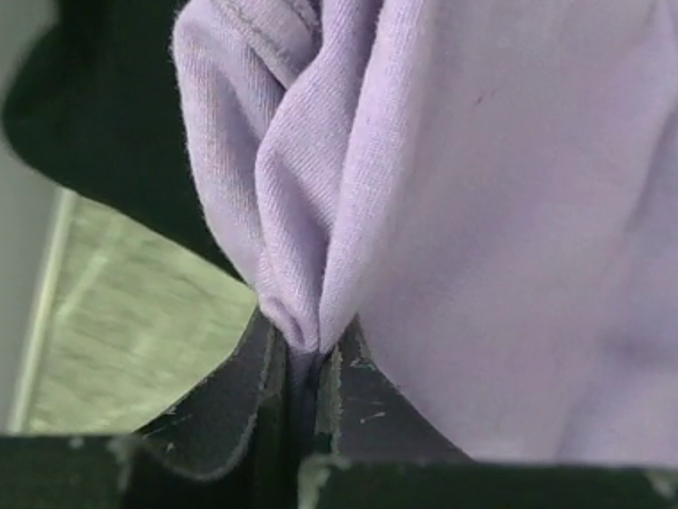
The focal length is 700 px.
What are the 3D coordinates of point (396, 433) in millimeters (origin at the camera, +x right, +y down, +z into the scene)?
(7, 21, 81)

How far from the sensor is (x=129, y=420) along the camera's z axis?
1.216 feet

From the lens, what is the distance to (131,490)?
1.41 inches

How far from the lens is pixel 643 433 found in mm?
232

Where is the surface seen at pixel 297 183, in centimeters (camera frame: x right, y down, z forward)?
(-0.8, -1.3, 12.8)

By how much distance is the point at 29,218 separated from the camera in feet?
1.341

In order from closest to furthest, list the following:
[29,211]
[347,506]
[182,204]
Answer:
1. [347,506]
2. [182,204]
3. [29,211]

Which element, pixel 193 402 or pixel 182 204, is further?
pixel 182 204

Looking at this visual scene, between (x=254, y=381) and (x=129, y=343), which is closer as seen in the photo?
(x=254, y=381)

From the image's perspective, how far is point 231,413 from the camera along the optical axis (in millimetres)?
87

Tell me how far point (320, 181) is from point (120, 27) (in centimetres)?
23.4

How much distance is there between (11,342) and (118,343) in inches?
3.95

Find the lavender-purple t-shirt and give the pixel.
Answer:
(525, 215)

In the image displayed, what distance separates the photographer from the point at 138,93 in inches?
12.32

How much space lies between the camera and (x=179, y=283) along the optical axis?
1.157 ft

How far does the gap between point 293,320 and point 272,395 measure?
2.9 centimetres

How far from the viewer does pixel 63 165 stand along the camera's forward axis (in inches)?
12.78

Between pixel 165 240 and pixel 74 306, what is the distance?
0.074 metres

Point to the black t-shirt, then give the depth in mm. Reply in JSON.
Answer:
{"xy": [134, 18], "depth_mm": 317}
